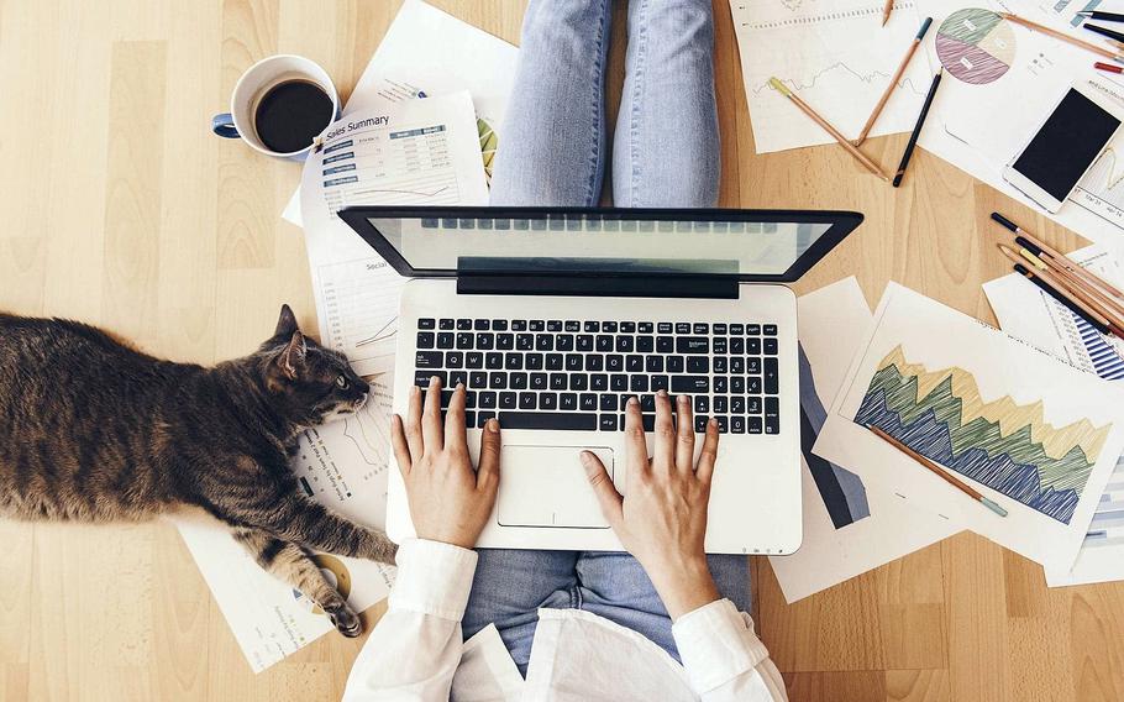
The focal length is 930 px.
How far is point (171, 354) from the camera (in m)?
0.952
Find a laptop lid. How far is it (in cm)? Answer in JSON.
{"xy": [602, 239], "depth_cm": 70.5}
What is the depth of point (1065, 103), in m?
0.940
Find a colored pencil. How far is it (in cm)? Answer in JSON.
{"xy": [939, 471], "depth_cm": 90.3}
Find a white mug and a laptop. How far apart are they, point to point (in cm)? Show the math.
White mug: at (260, 89), depth ~ 93.7 cm
Laptop: at (607, 351), depth ~ 78.9 cm
Gap across the image ~ 43.3 cm
Depth gap = 93.7 - 78.9 = 14.8 cm
Distance = sqrt(gap across the image**2 + depth gap**2) = sqrt(43.3**2 + 14.8**2) = 45.8 cm
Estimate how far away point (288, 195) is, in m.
0.970
